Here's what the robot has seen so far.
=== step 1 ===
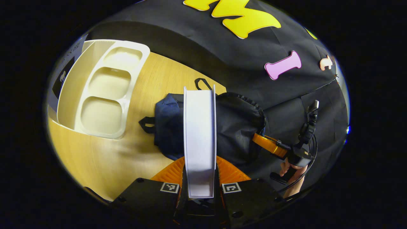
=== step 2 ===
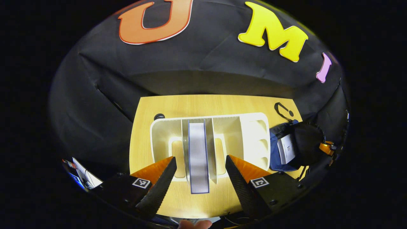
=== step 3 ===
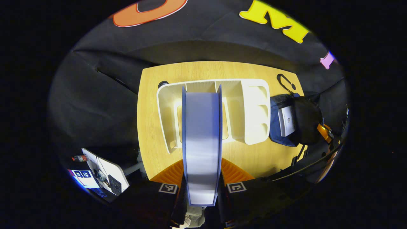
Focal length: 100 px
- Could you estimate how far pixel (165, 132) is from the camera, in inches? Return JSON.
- {"answer_in": 10.6}
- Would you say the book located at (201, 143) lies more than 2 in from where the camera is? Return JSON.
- {"answer": true}
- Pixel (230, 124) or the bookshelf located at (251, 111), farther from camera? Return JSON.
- {"answer": "pixel (230, 124)"}
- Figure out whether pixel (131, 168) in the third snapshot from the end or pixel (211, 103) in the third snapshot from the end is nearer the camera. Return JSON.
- {"answer": "pixel (211, 103) in the third snapshot from the end"}
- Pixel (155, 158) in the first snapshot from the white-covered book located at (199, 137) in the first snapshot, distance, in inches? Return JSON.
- {"answer_in": 10.7}
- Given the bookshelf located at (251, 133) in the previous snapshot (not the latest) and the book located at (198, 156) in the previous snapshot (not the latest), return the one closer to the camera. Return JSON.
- {"answer": "book"}
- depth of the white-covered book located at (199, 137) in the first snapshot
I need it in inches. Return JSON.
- {"answer_in": 4.6}
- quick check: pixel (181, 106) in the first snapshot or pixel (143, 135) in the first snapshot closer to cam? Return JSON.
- {"answer": "pixel (143, 135) in the first snapshot"}
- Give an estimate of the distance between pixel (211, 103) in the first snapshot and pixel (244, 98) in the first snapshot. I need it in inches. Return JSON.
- {"answer_in": 6.9}
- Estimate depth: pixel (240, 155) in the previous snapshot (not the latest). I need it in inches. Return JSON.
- {"answer_in": 9.9}
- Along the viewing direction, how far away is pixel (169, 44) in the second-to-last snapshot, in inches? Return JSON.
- {"answer_in": 9.1}
